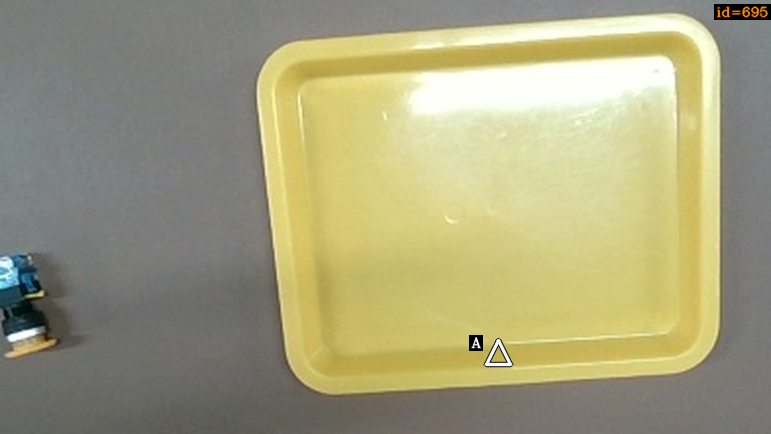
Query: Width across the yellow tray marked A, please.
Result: 0.333 m
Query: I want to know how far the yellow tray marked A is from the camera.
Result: 0.604 m
